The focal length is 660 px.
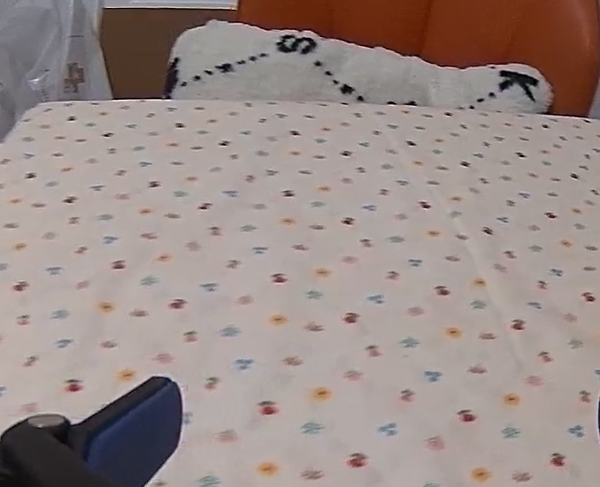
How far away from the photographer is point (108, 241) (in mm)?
374

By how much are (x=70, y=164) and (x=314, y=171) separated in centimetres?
17.2

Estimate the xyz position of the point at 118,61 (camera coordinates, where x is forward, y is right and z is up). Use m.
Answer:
(1.630, -0.483, 0.466)

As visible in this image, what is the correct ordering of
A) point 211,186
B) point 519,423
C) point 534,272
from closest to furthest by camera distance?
point 519,423
point 534,272
point 211,186

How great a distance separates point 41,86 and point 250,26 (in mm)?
865

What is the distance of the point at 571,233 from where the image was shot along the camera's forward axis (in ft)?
1.353

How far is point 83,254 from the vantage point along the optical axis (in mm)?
363

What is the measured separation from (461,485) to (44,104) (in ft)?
1.433

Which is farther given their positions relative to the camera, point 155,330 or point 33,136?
point 33,136

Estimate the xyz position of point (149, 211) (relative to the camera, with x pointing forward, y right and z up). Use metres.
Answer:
(0.401, -0.094, 0.019)

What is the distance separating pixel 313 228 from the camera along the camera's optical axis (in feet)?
1.308

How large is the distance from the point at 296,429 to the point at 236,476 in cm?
3.5

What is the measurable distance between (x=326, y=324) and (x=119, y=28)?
1472mm

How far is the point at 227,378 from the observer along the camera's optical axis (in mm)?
298

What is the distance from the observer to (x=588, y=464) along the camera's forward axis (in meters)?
0.262

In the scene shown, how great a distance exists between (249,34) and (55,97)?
0.843m

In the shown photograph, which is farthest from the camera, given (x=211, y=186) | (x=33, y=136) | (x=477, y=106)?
(x=477, y=106)

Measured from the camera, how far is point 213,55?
2.607 ft

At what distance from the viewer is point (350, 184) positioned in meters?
0.441

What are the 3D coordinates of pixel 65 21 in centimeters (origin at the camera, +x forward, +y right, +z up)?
(142.7, -56.7, 51.2)

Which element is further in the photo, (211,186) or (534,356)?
(211,186)

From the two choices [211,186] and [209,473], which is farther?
[211,186]

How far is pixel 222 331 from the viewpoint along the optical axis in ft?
1.057
